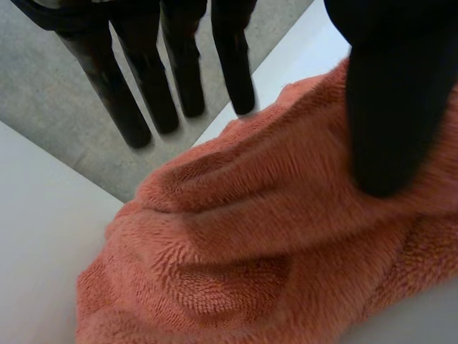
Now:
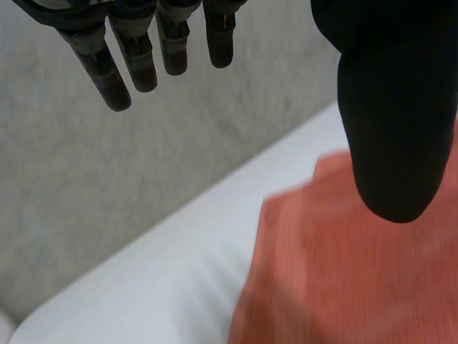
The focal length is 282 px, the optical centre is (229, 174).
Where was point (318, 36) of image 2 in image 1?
out of view
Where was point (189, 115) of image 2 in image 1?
out of view
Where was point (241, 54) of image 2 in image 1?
out of view
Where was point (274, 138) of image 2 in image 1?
out of view
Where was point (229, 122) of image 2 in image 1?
out of view
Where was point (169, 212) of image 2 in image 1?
[259, 60]
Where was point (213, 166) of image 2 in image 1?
out of view
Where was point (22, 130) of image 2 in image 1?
out of view
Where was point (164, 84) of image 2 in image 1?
out of view
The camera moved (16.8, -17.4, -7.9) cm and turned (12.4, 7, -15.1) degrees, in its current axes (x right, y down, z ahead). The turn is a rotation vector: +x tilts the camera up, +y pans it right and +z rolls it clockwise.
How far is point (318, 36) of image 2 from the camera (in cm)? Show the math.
Same point in image 1: out of view, so can't triangulate
Estimated depth: about 76.0 cm
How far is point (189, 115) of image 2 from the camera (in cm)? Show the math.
Same point in image 1: out of view, so can't triangulate
Estimated depth: about 65.0 cm
